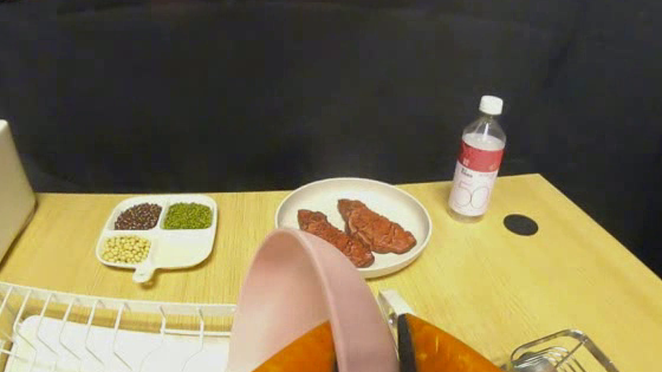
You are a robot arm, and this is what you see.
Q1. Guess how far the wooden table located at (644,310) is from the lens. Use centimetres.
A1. 32.9 cm

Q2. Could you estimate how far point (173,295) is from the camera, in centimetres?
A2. 38.1 cm

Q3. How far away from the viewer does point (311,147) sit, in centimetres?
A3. 62.2 cm

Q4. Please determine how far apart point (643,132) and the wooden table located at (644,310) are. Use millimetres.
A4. 499 mm

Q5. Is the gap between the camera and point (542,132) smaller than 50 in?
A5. Yes

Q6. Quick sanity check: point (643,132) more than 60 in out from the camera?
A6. No

